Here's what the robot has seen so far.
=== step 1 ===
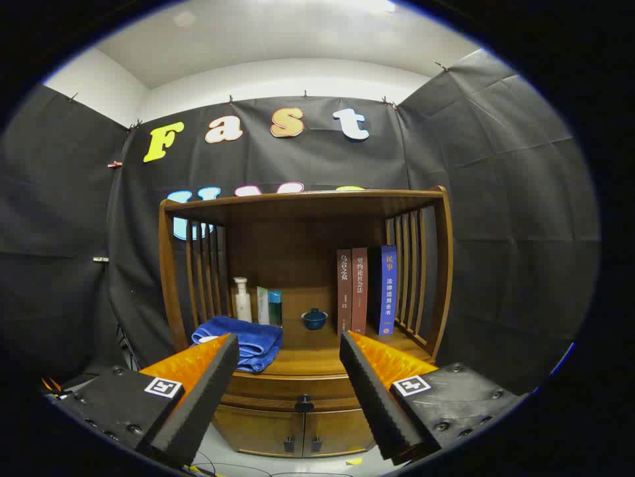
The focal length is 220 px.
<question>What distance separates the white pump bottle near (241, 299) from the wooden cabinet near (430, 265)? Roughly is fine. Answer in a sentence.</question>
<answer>I'd say 81 cm.</answer>
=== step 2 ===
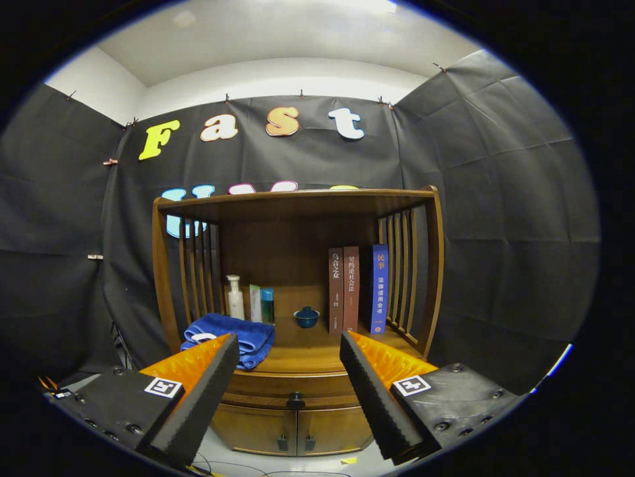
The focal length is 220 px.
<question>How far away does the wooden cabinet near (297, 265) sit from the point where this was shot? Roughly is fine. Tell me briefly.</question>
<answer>Approximately 70 cm.</answer>
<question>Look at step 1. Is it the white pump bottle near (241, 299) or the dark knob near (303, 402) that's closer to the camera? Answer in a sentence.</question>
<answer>The dark knob is nearer the lens.</answer>
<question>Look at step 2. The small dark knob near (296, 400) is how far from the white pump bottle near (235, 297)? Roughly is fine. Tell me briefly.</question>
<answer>Roughly 37 cm.</answer>
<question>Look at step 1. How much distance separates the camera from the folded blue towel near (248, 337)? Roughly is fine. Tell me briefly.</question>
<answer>Roughly 40 cm from the viewpoint.</answer>
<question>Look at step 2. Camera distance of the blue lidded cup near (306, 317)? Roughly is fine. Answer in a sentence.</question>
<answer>The blue lidded cup near (306, 317) sits about 57 cm away.</answer>
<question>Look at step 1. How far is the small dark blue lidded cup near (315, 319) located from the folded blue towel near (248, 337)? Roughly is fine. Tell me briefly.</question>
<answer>Approximately 22 cm.</answer>
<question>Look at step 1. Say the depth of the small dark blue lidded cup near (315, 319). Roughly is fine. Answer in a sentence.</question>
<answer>That's 57 cm.</answer>
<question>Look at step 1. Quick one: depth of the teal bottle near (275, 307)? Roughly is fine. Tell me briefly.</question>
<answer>Close to 57 cm.</answer>
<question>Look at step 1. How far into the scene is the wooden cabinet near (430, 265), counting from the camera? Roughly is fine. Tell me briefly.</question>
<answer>Depth: 90 cm.</answer>
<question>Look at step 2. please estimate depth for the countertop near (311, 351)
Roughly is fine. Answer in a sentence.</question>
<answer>Its depth is about 44 cm.</answer>
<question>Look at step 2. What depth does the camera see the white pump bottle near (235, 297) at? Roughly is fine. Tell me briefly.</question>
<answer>Maybe 56 cm.</answer>
